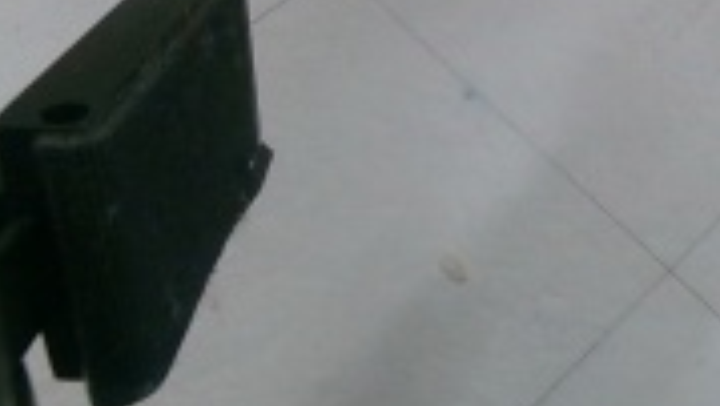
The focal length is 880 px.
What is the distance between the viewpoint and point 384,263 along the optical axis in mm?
155

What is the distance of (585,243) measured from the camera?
0.151m

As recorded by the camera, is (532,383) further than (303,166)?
No

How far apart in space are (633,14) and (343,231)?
0.072 m

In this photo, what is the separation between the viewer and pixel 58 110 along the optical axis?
83 mm

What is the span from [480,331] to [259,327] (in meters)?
0.037

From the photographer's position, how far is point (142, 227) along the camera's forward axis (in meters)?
0.085

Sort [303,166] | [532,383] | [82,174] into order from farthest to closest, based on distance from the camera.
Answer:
[303,166], [532,383], [82,174]

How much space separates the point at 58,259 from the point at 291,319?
7.3 cm

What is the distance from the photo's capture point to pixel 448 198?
158 mm

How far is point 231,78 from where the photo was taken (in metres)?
0.104

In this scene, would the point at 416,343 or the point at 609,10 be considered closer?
the point at 416,343

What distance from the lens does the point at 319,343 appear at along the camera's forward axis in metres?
0.151

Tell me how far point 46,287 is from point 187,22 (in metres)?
0.030

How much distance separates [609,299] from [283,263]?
0.056 meters

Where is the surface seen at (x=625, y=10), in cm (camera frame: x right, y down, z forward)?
(5.4, -3.9, 16.9)

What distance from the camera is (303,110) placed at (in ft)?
0.554

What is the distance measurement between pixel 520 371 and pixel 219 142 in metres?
0.069

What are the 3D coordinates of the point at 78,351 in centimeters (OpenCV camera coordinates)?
(-2.5, 1.3, 8.7)

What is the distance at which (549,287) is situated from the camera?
14.9 centimetres

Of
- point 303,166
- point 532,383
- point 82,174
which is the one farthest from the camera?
point 303,166

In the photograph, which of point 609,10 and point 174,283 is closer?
point 174,283

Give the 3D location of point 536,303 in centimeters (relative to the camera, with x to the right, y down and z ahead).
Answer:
(3.0, 1.7, 14.8)
